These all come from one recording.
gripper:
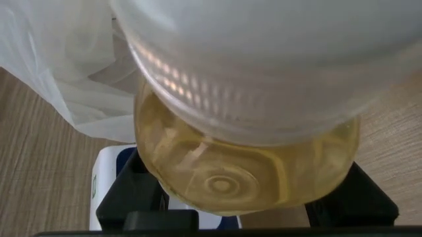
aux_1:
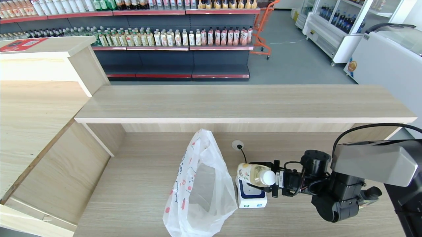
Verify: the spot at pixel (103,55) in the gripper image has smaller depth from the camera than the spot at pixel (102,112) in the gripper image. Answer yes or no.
no

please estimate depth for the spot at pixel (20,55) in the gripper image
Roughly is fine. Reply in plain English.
Around 17 cm.

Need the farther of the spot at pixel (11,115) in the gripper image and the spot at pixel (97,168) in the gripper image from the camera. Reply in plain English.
The more distant is the spot at pixel (11,115) in the gripper image.

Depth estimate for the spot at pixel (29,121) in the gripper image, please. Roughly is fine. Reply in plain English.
Roughly 21 cm from the viewpoint.

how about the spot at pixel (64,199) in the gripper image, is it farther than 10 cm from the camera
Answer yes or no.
yes

